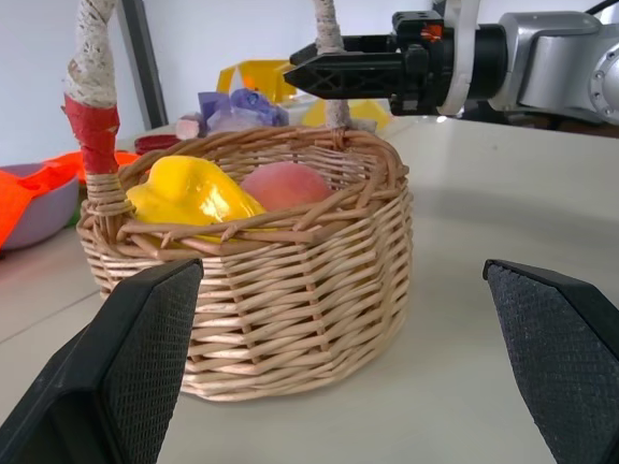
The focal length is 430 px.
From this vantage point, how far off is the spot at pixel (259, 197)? 27.6 centimetres
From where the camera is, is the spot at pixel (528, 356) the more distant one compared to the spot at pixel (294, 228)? no
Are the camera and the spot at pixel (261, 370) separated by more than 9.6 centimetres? yes
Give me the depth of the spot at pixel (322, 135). 33.2 centimetres
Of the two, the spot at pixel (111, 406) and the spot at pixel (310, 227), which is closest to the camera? the spot at pixel (111, 406)
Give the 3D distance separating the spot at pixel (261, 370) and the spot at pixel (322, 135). 19.0 centimetres
